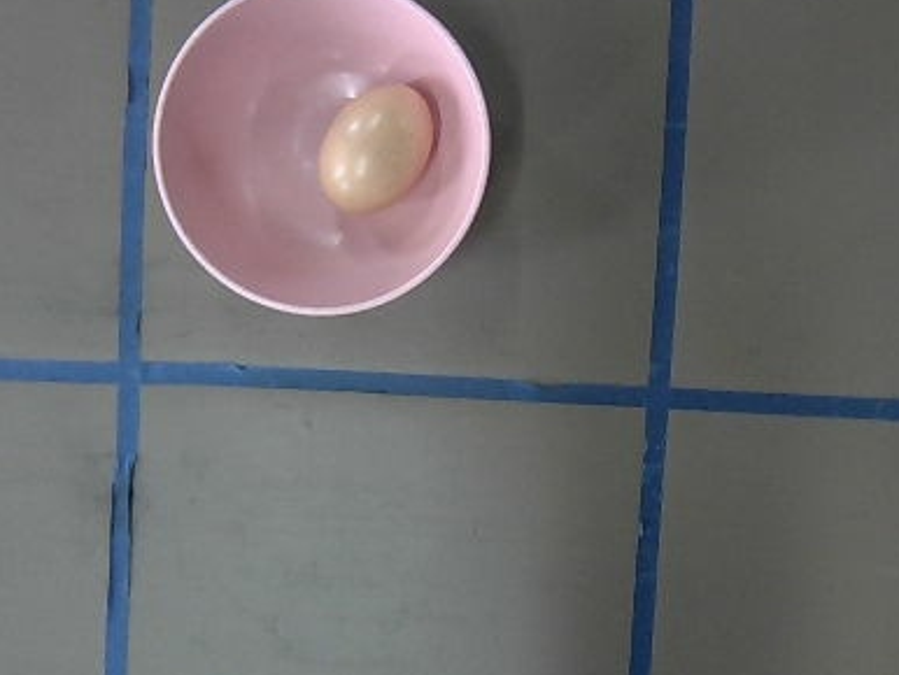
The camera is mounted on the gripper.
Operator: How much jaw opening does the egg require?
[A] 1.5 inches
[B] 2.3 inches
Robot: [B] 2.3 inches
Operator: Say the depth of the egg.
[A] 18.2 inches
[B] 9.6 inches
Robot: [A] 18.2 inches
